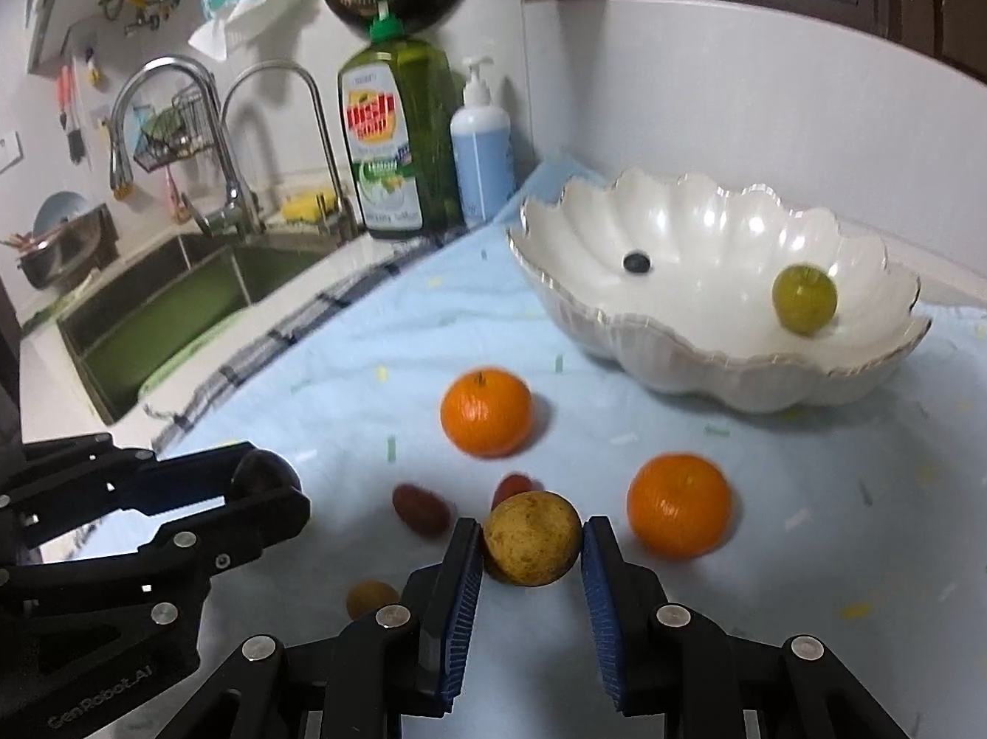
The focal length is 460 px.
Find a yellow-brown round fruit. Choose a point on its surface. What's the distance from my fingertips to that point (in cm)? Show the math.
Where the fingertips would meet: pixel (535, 532), depth ≈ 12.9 cm
Yellow-brown round fruit: pixel (534, 530), depth ≈ 11.0 cm
Ahead = object depth − fingertip depth = 11.0 − 12.9 = -1.9 cm
Right of the fingertips ≈ 0.0 cm
Down from the fingertips ≈ -0.6 cm
Distance = √(ahead² + right² + down²) = √((-1.9)² + 0.0² + (-0.6)²) = 2.0 cm
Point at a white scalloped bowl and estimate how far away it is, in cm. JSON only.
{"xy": [695, 324], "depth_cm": 29.3}
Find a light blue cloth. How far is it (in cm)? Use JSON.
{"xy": [892, 530], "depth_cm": 16.7}
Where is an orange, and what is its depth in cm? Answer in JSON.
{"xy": [678, 500], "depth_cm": 16.5}
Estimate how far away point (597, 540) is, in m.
0.106
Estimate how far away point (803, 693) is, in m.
0.052
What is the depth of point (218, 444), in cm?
23.8
